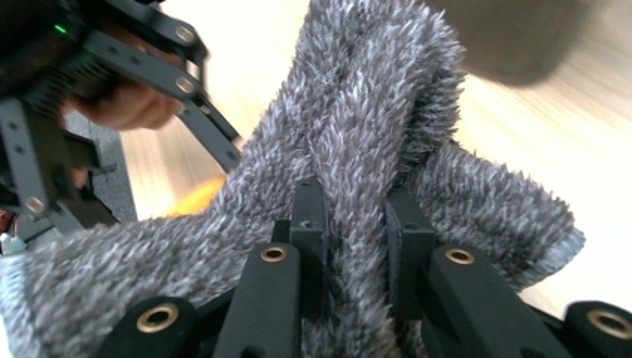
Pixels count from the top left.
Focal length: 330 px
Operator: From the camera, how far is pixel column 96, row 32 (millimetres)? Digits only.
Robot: 134
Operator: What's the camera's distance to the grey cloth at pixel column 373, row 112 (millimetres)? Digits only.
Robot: 78
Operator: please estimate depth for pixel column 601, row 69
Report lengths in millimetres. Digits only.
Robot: 247
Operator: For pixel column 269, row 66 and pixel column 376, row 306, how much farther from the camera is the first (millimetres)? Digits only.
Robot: 260
